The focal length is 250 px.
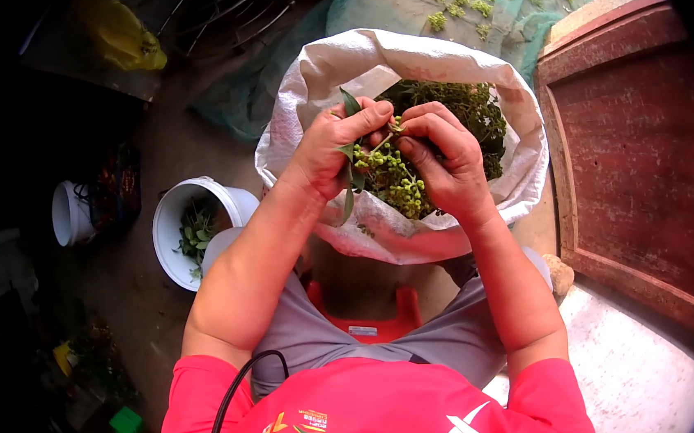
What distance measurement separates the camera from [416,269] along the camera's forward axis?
764mm

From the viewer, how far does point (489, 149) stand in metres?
0.391

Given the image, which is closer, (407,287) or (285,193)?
(285,193)

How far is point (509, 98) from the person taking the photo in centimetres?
27.6

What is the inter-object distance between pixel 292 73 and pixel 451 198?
0.742ft

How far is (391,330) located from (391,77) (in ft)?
1.699

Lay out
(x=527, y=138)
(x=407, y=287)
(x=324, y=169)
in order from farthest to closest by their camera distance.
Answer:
(x=407, y=287)
(x=527, y=138)
(x=324, y=169)

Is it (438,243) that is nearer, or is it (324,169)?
(324,169)

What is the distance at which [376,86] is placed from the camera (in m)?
0.386

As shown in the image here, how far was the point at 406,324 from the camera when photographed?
55.4cm

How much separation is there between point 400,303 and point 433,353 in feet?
1.016

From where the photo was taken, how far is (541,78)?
56.1cm

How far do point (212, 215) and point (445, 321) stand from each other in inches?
22.28

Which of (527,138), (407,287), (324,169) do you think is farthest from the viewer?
(407,287)

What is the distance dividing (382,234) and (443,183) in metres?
0.135

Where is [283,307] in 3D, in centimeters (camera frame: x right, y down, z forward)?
(-9.0, 12.7, 32.9)

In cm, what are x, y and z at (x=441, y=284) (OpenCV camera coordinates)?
(30.7, 22.2, 76.0)

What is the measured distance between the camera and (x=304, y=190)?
237 mm

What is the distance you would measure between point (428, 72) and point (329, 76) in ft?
0.421

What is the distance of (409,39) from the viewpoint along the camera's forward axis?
246 millimetres

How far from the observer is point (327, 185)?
9.72 inches

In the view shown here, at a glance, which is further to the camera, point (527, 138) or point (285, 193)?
point (527, 138)

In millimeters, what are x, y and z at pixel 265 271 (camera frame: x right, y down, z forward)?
(-83, 54, 241)
